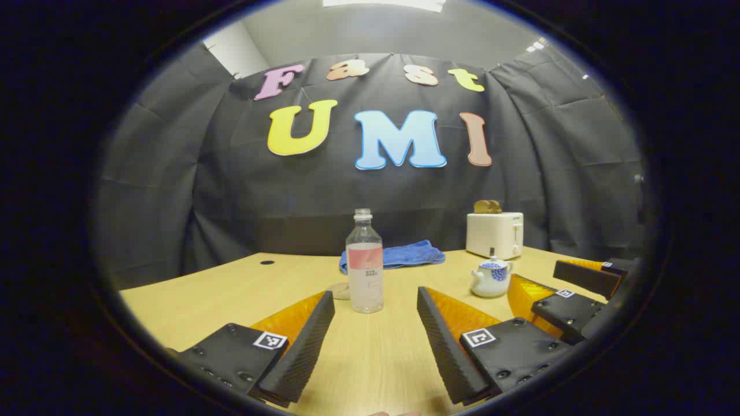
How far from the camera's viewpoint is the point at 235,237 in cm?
72.5

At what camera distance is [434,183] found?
703 mm

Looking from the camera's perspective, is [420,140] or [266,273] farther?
[420,140]

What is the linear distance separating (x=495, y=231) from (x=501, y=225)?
3.4 cm

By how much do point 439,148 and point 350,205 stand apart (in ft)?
1.524

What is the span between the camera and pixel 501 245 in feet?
1.486

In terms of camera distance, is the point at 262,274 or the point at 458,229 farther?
the point at 458,229

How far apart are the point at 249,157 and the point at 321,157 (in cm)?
39.5

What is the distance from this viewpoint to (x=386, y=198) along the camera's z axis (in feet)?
2.312

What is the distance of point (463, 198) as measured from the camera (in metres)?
0.703

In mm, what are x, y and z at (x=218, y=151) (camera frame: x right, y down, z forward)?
(-869, -389, 733)

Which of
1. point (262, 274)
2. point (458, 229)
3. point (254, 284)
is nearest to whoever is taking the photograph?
point (254, 284)

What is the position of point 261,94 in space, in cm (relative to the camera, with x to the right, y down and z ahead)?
(-68.4, -83.0, 77.9)

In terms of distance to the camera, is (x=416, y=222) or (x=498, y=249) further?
(x=416, y=222)

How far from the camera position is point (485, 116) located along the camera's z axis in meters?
0.728

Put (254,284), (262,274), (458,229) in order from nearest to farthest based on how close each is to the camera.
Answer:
(254,284)
(262,274)
(458,229)

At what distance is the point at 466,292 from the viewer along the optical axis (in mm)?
320

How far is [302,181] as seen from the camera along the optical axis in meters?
0.731

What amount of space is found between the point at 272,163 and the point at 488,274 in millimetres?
899

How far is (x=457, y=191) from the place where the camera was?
0.704 m

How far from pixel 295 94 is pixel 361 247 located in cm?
101.6

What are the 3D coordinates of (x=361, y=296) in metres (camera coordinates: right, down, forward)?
(-0.016, 0.172, 0.294)

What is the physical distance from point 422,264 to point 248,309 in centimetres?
51.3
